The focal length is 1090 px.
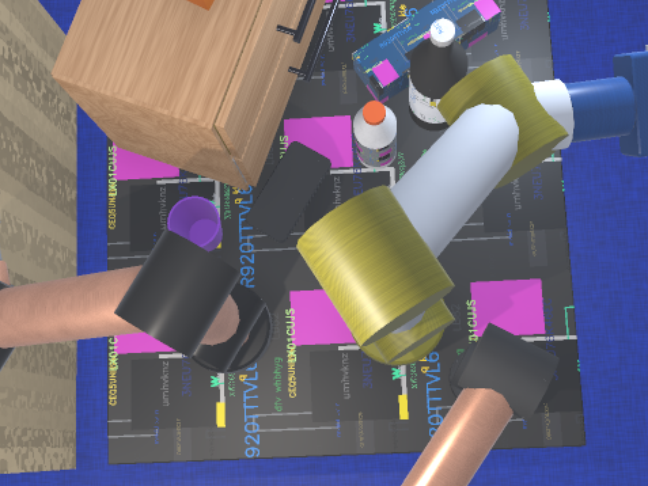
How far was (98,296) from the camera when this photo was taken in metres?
1.209

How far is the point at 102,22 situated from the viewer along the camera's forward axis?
1.328m

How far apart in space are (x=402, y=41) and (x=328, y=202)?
0.842 feet

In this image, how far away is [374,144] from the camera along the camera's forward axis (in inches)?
57.89

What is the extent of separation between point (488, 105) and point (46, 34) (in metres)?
1.347

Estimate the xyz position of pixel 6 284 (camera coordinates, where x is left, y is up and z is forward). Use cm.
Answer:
(40.4, -5.3, 137.8)

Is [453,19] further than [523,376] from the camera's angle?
Yes

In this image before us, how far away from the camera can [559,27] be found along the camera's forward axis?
2.434 meters

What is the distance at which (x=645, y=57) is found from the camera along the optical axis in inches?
48.55

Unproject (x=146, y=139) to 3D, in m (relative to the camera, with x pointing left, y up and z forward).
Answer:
(0.245, 0.143, 1.493)

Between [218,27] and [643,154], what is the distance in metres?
0.524

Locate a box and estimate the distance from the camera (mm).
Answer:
(398,41), 1561 mm

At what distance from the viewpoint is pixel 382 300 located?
38.39 inches

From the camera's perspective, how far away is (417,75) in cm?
141.9

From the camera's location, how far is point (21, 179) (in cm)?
206.6

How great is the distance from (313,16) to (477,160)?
0.557 metres
